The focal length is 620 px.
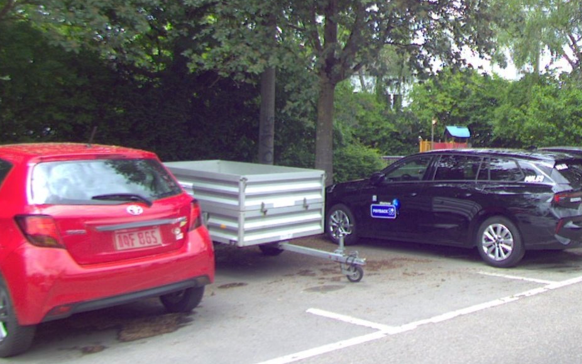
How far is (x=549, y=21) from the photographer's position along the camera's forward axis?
24650 millimetres

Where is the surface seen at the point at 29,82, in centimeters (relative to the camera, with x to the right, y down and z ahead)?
(-597, -227, 1551)

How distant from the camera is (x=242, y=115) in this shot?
647 inches

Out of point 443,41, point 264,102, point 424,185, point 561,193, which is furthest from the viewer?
point 264,102

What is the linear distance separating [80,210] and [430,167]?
4.93 m

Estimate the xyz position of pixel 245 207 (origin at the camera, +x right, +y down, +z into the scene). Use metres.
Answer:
(-0.48, 0.26, 7.07)

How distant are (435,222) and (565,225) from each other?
1.78 meters

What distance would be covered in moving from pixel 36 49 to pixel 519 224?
10.8m

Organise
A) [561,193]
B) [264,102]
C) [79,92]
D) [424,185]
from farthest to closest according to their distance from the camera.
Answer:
[264,102]
[79,92]
[424,185]
[561,193]

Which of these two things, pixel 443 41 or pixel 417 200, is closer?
pixel 417 200

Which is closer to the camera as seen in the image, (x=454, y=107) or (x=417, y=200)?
(x=417, y=200)

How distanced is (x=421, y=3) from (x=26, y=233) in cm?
729

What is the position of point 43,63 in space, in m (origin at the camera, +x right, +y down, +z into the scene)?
(-4.92, -2.34, 13.41)

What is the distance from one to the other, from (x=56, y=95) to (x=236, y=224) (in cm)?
823

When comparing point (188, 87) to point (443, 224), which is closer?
point (443, 224)

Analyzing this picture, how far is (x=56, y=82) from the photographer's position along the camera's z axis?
13724mm

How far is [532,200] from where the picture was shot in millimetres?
7197

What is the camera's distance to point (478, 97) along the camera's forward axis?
31.9m

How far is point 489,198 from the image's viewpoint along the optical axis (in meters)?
7.63

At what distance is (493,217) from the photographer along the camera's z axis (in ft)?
24.7

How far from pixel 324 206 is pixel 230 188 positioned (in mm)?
1314

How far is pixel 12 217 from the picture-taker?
16.1ft

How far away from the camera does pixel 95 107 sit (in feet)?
45.8
